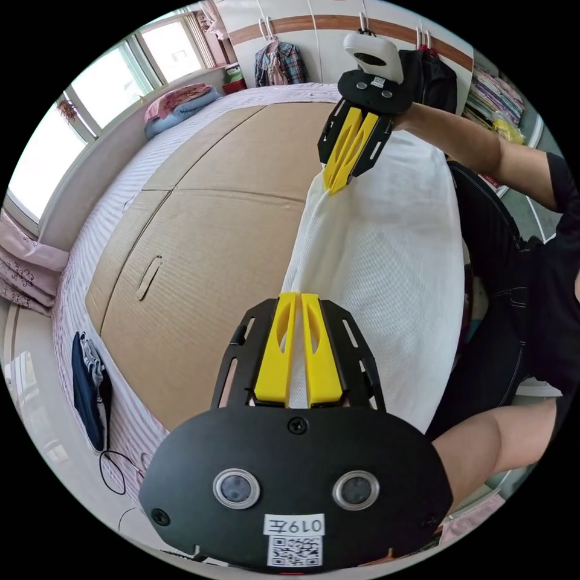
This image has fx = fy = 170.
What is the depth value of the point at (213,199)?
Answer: 15.0 in, roughly.
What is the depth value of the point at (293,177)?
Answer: 14.1 in, roughly.
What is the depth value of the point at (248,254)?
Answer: 12.4 in, roughly.
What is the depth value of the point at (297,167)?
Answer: 14.4 in, roughly.
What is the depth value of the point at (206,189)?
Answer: 15.8 in, roughly.
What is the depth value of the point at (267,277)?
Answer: 11.7 in, roughly.
